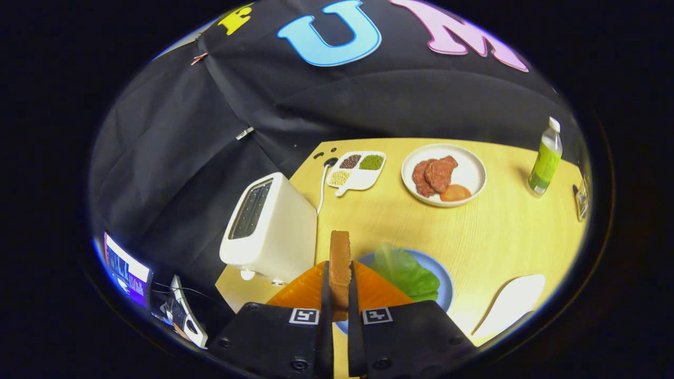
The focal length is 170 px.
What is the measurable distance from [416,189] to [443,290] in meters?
0.26

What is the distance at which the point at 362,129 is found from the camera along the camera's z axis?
2.060ft

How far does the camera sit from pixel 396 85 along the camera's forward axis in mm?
402

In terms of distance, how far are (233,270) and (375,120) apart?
759mm

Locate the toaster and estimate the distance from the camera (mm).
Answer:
(271,229), 258 mm

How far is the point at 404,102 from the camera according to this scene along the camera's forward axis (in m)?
0.45

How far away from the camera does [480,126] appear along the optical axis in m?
0.36

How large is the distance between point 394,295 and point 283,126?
3.168 feet

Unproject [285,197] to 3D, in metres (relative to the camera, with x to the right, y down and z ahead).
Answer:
(-0.110, 0.003, 0.326)

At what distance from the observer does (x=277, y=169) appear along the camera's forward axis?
1.02 meters

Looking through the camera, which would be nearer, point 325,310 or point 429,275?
point 325,310

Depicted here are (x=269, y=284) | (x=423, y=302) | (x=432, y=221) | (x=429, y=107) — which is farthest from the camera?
(x=429, y=107)

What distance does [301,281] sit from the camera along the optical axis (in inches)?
4.13

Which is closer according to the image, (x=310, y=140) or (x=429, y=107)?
(x=429, y=107)

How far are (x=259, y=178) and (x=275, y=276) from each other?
833mm

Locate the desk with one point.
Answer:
(495, 231)

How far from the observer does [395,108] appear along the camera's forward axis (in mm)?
481

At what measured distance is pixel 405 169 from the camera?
408 mm

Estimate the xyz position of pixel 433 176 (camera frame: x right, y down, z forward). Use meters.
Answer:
(0.204, -0.052, 0.347)
